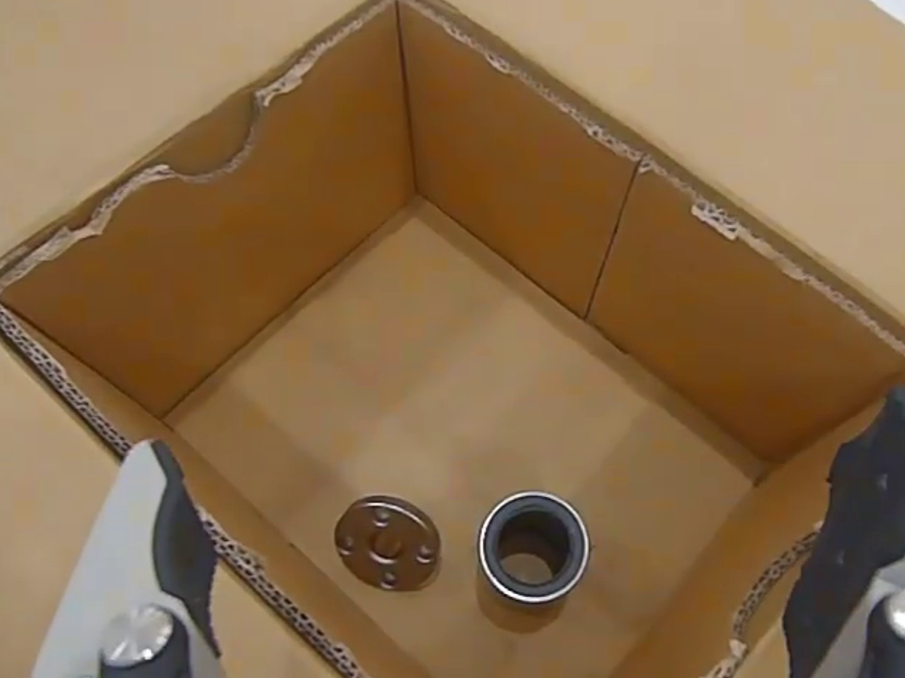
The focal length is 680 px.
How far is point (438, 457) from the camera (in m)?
0.397
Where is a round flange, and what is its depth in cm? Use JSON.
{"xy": [386, 543], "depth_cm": 35.4}
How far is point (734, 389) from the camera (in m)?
0.375
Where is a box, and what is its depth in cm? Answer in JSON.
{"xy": [609, 210], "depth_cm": 33.4}
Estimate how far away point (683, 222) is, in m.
0.304
